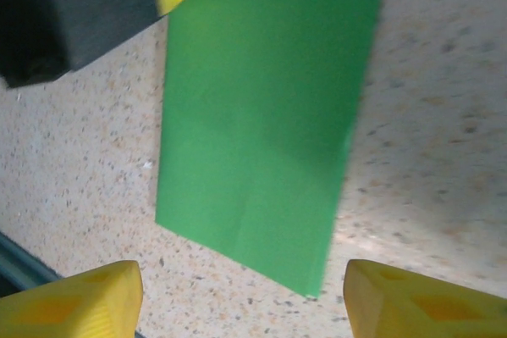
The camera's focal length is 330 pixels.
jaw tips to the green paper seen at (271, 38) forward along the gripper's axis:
77 mm
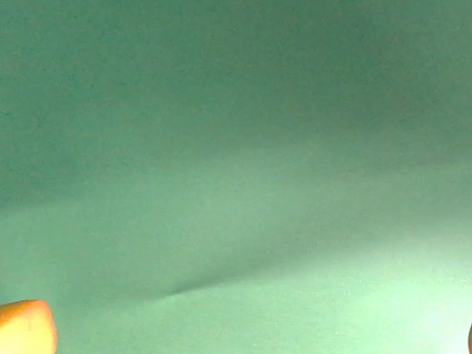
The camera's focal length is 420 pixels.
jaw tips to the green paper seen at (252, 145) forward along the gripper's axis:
42 mm
